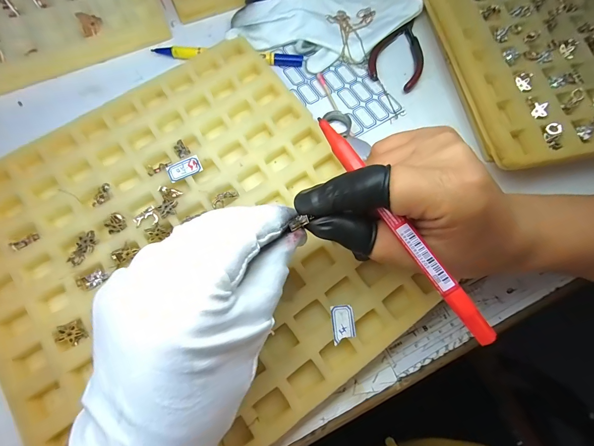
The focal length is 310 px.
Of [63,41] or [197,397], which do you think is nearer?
[197,397]

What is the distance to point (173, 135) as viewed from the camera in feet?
0.79

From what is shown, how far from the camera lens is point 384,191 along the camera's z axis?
0.14m

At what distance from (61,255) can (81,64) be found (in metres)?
0.18

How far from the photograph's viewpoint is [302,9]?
296 millimetres

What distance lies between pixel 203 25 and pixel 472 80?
24.9cm

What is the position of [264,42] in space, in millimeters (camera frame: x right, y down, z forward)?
(-29, -166, 287)

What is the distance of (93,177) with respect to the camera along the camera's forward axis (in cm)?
23.1

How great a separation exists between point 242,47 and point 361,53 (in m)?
0.10

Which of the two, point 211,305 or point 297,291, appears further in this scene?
point 297,291

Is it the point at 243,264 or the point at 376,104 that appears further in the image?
the point at 376,104

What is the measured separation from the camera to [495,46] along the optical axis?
0.26 meters

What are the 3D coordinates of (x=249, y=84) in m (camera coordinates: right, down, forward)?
(-0.038, -0.112, 0.253)

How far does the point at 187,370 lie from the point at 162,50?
0.28m

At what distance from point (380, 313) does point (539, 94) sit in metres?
0.21

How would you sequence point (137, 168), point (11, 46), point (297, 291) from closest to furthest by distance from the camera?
point (297, 291), point (137, 168), point (11, 46)

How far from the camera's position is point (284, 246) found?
150mm

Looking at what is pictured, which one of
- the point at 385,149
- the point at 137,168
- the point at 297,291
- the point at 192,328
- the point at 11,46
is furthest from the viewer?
the point at 11,46

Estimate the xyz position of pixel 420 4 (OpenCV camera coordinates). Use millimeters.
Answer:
(115, -204, 293)

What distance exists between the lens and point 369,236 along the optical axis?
0.16m

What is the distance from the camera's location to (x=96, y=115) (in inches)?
9.64

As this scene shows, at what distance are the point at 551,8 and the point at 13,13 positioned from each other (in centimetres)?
47.1

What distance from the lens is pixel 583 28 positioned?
26.4 cm
